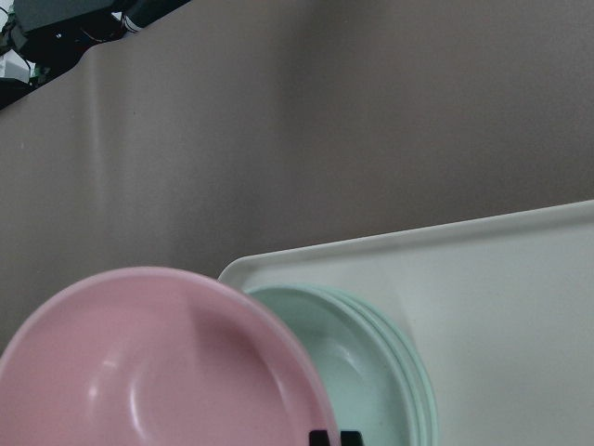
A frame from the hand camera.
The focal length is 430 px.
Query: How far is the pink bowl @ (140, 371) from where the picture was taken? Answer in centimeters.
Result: 20.9 cm
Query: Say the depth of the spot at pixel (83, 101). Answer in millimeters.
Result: 505 mm
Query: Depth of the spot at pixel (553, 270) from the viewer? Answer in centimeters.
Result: 23.8 cm
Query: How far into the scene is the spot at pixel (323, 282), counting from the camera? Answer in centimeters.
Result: 30.7 cm
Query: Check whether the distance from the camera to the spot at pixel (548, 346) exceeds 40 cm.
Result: No
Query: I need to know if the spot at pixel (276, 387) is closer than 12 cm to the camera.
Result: No
